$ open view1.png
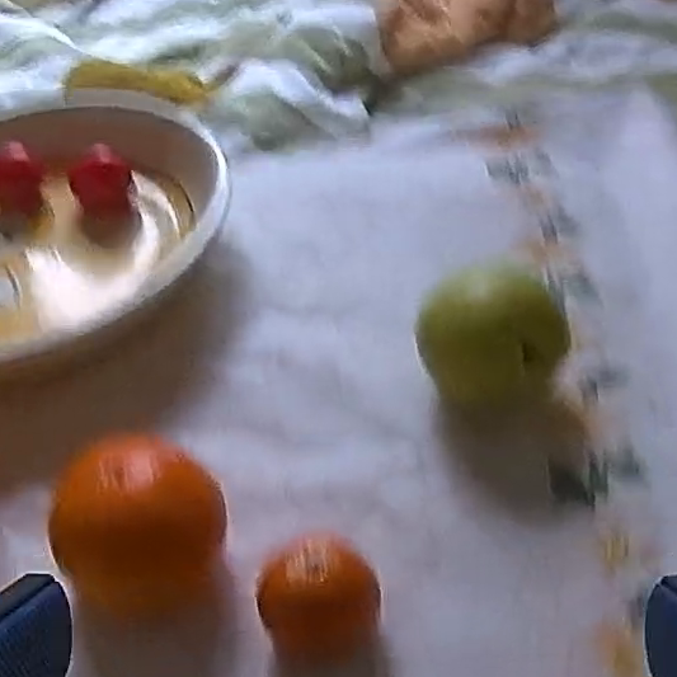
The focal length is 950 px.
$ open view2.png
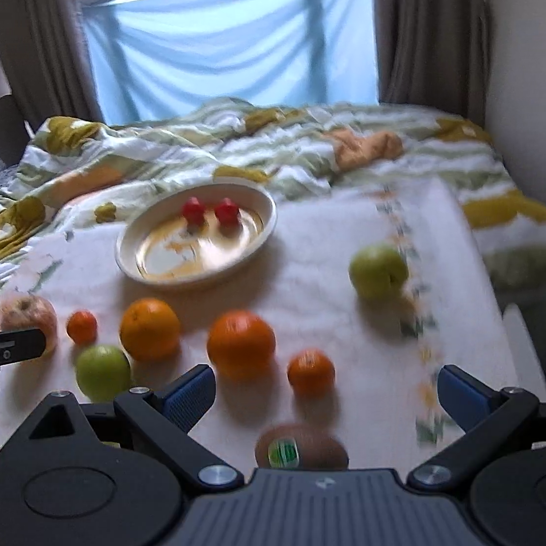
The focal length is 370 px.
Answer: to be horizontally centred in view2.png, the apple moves left.
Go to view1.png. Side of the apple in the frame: right.
